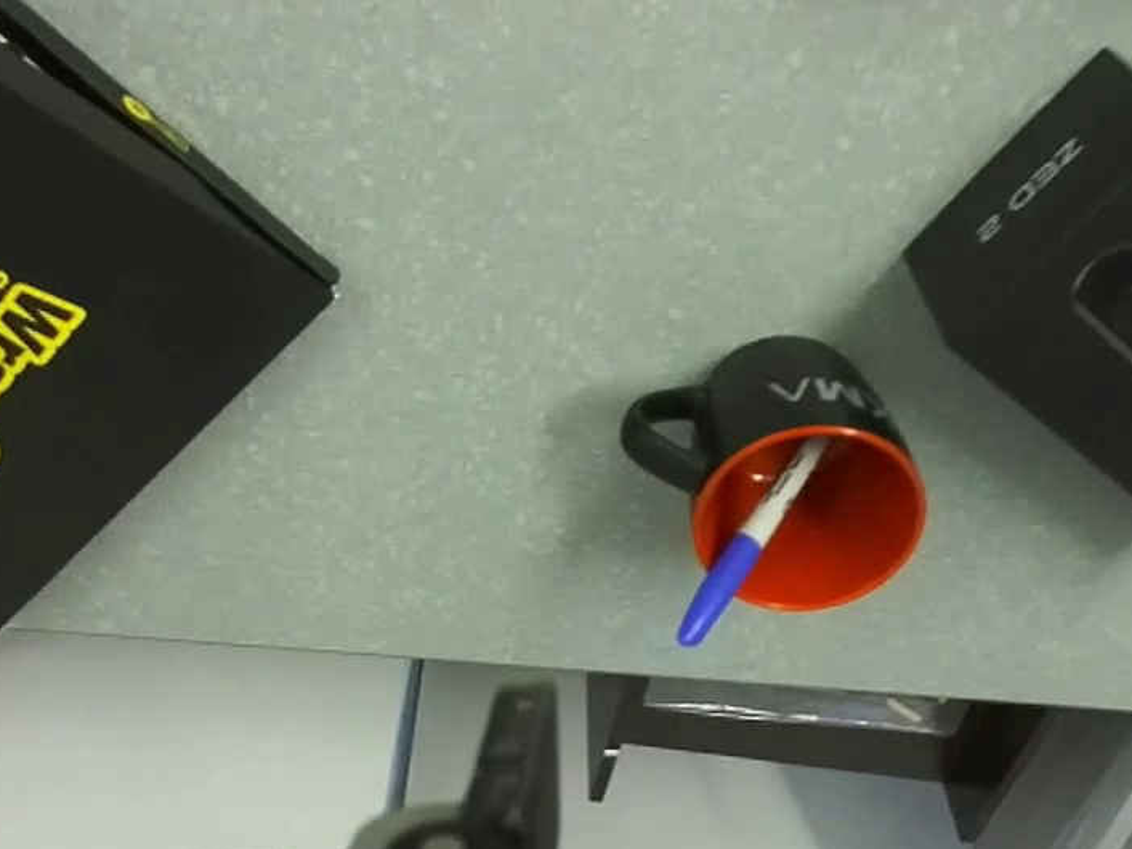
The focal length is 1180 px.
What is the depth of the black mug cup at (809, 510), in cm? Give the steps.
True size ≈ 10.8 cm
Edge pixels: (715, 370), (865, 592)
Size in the image = √((865 − 715)² + (592 − 370)²) = 268 px
Depth = focal length × true size / size in the image = 1180 × 10.8 / 268 = 47.6 cm
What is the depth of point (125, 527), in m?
0.54
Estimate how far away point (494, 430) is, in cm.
51.6
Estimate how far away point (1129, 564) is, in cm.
57.0
